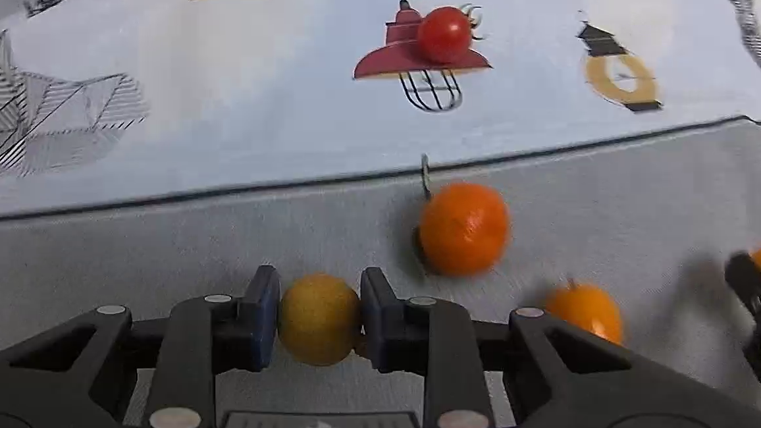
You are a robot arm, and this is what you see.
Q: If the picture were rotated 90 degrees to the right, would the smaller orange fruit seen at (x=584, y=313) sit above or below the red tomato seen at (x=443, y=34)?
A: below
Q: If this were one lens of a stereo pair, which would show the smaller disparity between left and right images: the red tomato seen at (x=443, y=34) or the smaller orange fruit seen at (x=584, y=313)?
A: the red tomato
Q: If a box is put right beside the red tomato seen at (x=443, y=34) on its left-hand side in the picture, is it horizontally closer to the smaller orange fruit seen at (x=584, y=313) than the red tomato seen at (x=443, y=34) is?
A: no
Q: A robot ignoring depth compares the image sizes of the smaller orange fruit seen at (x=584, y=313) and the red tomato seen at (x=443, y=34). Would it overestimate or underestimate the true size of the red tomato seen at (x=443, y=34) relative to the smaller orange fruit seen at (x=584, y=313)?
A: underestimate
